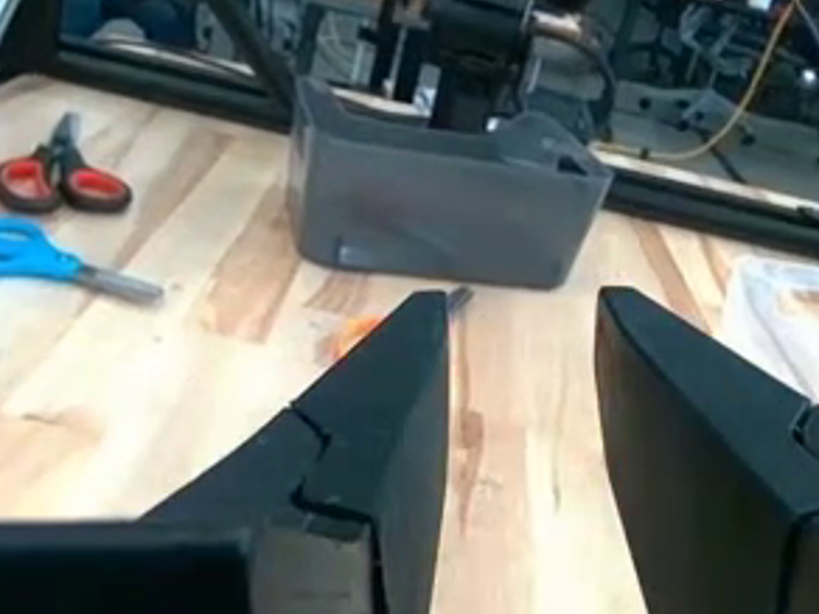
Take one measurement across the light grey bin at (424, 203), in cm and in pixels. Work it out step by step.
Real span ≈ 18.8 cm
Edges: (294, 168), (593, 216)
Apparent span = √((593 - 294)² + (216 - 168)²) = 303 px
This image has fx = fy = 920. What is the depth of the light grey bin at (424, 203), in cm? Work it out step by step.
Distance from the camera = focal length × real span / apparent span = 920 × 18.8 / 303 = 57.1 cm
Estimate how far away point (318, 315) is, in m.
0.495
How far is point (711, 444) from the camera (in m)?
0.076
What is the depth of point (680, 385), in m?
0.083
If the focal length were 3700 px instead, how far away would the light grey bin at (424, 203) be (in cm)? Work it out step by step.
Distance from the camera = focal length × real span / apparent span = 3700 × 18.8 / 303 = 229.6 cm
